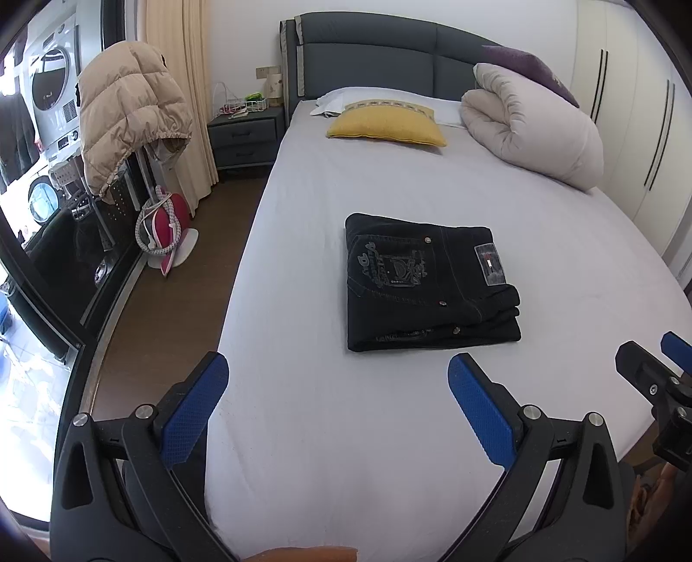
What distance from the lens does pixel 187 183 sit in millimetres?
1297

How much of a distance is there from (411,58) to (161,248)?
6.071 feet

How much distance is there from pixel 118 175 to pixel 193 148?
49.0 centimetres

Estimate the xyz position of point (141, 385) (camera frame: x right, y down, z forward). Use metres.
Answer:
(-0.689, 0.350, 0.708)

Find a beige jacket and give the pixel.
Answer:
[130, 113]

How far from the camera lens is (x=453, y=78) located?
1.317 metres

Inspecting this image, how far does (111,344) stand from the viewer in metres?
0.803

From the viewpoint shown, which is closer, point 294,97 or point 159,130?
point 159,130

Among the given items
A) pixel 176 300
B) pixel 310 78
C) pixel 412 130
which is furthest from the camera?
pixel 310 78

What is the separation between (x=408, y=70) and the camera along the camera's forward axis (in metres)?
1.316

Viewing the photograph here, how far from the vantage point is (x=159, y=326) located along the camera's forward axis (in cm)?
88.7

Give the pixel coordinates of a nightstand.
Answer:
(245, 138)

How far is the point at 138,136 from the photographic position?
727 millimetres

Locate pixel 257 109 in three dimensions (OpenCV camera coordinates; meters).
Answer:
(-0.526, -1.144, 1.432)

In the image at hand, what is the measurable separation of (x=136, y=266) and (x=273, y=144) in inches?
42.07

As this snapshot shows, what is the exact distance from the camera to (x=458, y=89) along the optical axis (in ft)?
4.499

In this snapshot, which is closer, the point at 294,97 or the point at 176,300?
the point at 176,300

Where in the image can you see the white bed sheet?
(389, 432)

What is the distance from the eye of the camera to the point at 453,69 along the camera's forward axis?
127.1 centimetres

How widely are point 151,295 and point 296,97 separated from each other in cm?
145.0
